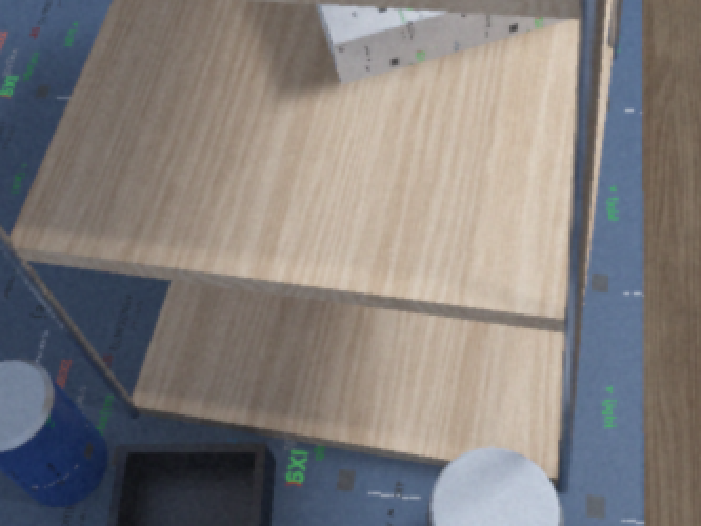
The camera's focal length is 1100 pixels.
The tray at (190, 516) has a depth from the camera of 78.5 centimetres.
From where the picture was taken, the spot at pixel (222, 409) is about 80.8 centimetres away.
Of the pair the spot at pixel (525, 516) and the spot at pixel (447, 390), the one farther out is the spot at pixel (447, 390).
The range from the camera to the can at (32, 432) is 70.4 centimetres.
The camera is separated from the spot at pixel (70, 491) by 78.1 centimetres.
